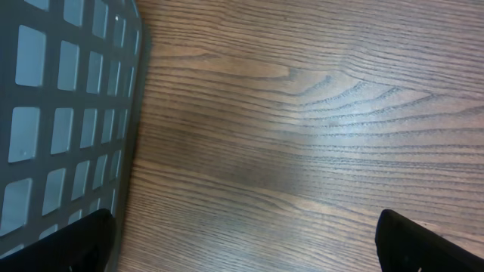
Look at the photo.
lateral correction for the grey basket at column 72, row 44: Left: 3.8in
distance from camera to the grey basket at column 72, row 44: 5.4in
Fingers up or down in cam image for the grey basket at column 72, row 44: Up
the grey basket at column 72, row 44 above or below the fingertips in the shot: Above
